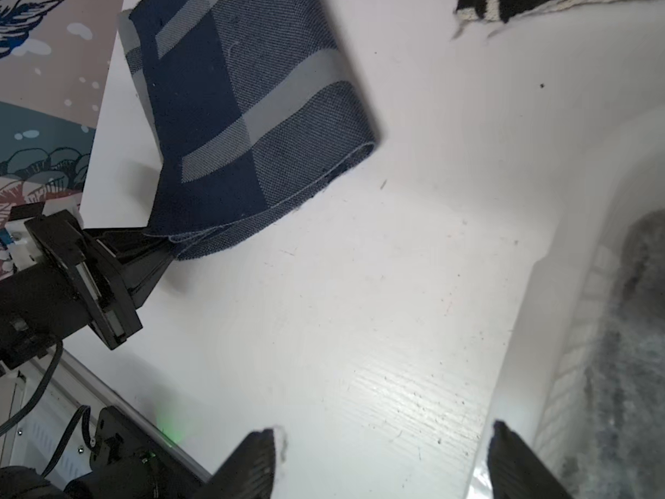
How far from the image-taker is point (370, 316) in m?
0.28

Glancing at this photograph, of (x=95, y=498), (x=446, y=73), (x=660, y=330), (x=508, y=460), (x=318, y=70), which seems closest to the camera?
(x=508, y=460)

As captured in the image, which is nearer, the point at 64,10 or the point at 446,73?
the point at 446,73

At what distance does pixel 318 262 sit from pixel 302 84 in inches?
5.39

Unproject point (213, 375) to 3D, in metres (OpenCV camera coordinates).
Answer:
(-0.109, 0.112, 0.367)

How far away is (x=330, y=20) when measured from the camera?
0.31 metres

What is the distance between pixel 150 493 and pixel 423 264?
1.078 feet

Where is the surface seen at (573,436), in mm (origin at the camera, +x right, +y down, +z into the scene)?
(114, 82, 161)

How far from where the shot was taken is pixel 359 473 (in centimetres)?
27.8

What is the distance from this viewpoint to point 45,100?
1.689 ft

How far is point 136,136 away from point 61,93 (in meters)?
0.16

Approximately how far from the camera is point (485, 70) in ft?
0.78

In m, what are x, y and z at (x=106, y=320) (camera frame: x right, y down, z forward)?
(-0.173, 0.051, 0.311)

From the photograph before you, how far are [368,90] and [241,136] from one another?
12.3 cm

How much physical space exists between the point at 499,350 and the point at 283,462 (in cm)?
20.3

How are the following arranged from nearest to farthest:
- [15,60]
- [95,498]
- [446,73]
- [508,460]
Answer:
[508,460], [446,73], [95,498], [15,60]

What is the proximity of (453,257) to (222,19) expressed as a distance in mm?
302

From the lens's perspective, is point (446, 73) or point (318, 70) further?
point (318, 70)

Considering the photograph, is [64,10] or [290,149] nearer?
[290,149]

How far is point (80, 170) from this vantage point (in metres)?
0.56

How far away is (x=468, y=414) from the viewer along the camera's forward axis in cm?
23.6

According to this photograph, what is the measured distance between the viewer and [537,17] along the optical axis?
222 mm

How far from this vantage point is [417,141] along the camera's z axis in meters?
0.27
